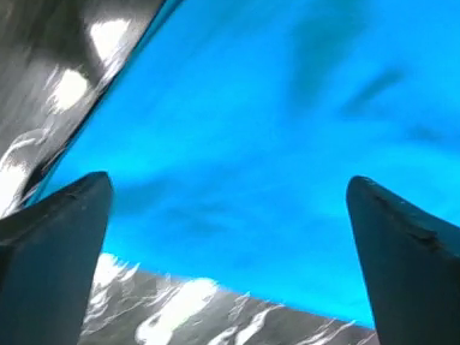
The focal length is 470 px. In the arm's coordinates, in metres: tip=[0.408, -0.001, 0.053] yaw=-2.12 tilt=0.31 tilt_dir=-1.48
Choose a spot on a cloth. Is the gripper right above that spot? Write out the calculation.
Cloth: at (405, 25)
Going straight down, the gripper lands at: (203, 108)
Gap right in the image ≈ 0.078 m
Gap up in the image ≈ 0.028 m
Image right, in the arm's axes = (cos(yaw), sin(yaw)) = (cos(-2.12), sin(-2.12)) = (-0.522, -0.853)
Image up, in the arm's axes = (-sin(yaw), cos(yaw)) = (0.853, -0.522)
Move = gap right × image right + gap up × image up = 0.078 × (-0.522, -0.853) + 0.028 × (0.853, -0.522) = (-0.017, -0.081) m
New position = tip + move = (0.408, -0.001) + (-0.017, -0.081) = (0.391, -0.082) m
Distance to move = √((-0.017)² + (-0.081)²) = 0.083 m
Lined up (within 0.02 m)? 0.083 ≥ 0.02, so no
